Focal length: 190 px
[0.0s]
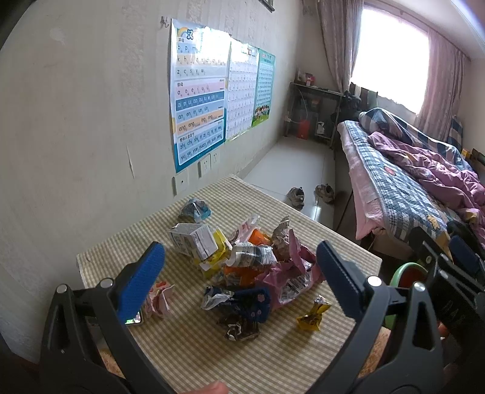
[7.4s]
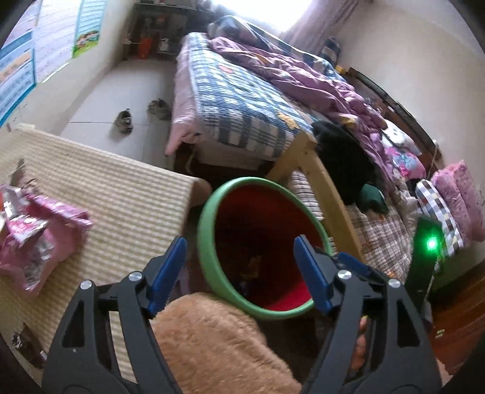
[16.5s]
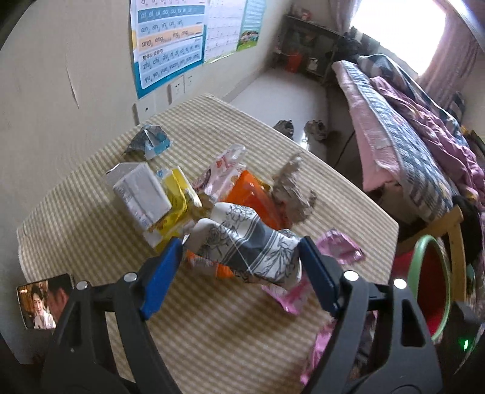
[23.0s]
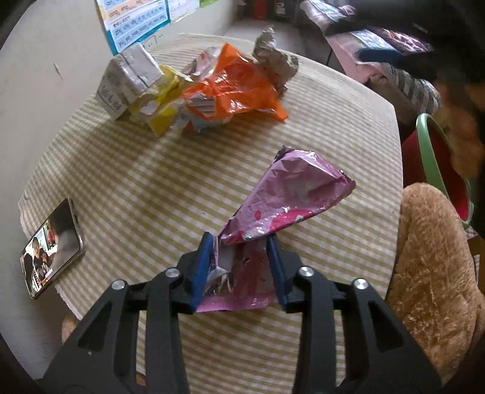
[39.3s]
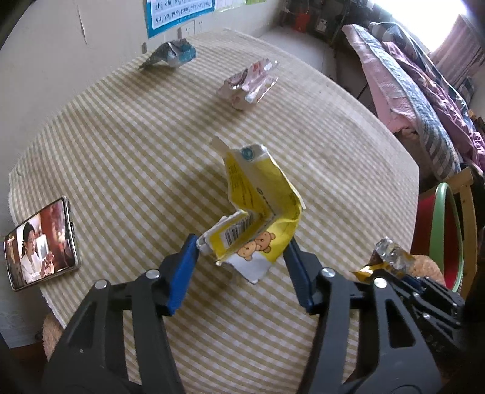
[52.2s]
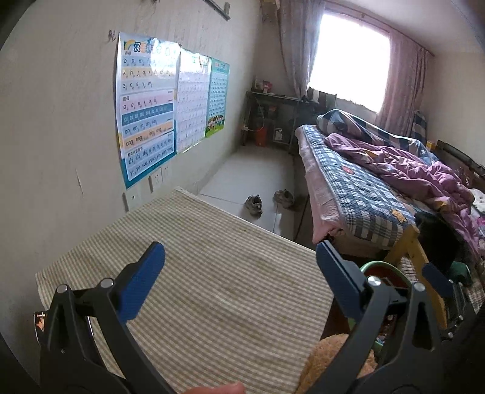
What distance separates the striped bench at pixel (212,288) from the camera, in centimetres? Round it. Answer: Approx. 32 cm
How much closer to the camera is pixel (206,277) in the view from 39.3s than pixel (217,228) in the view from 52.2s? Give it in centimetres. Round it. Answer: 32 cm
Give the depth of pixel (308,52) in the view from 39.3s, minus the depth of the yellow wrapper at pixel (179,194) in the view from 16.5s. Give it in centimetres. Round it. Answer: 106 cm
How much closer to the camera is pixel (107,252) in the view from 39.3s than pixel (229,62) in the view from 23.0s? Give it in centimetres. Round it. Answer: 6 cm
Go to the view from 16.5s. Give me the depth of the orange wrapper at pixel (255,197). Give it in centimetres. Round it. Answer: Approx. 20 cm
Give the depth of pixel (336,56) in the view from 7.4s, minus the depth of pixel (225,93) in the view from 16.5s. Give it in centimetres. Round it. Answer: 104 cm
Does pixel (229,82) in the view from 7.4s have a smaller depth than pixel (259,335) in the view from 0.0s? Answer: No
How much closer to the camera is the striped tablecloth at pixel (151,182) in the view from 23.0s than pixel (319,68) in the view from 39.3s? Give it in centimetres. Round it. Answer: 98 cm
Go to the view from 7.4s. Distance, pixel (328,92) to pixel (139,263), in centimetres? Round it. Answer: Approx. 121 cm
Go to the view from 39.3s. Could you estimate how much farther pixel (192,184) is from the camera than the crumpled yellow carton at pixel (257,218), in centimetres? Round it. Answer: Approx. 5 cm
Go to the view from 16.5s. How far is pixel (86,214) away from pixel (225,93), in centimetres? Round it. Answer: Approx. 114 cm
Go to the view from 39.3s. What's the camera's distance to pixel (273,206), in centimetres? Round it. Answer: Approx. 11 cm
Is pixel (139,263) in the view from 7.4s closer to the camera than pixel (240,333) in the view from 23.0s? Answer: No
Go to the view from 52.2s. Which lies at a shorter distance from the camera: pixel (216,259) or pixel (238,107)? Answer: Pixel (216,259)
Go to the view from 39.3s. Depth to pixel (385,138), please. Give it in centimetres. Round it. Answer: Approx. 25 cm
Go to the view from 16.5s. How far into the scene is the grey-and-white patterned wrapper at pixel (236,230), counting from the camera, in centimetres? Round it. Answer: Approx. 12 cm
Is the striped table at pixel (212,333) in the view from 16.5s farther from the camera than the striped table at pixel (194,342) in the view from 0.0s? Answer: No
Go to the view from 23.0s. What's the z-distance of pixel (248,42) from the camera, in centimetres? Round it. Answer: Approx. 31 cm
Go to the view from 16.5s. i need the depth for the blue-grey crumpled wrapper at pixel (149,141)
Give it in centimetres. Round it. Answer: Approx. 26 cm
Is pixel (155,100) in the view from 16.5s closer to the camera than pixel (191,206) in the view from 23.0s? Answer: No
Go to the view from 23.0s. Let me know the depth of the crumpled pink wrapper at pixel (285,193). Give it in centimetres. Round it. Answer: Approx. 13 cm
